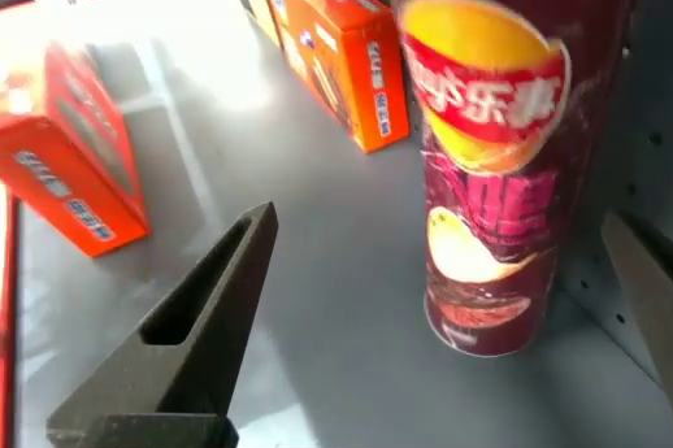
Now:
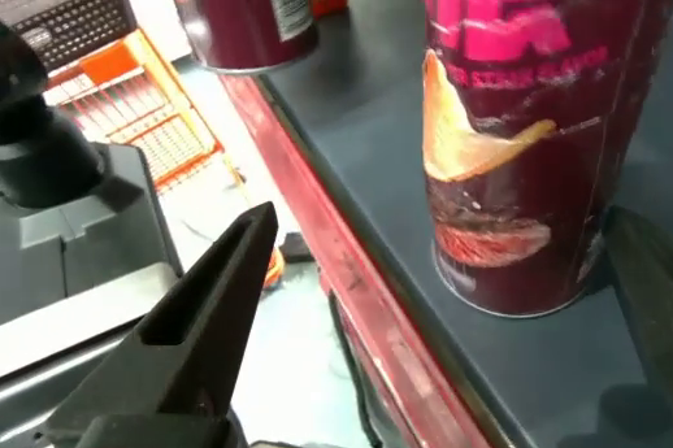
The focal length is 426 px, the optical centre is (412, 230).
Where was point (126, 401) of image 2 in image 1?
on the gripper
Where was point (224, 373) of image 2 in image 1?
on the gripper
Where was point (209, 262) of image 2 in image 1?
on the gripper
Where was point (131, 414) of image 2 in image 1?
on the gripper
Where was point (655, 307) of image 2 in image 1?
on the gripper
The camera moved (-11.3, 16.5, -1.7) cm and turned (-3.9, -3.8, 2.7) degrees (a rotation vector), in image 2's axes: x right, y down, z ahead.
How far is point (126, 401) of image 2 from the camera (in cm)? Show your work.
Same point in image 1: it moves with the camera, so can't triangulate
Depth ≈ 6.5 cm
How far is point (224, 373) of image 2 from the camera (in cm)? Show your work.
Same point in image 1: it moves with the camera, so can't triangulate
Depth ≈ 8.8 cm
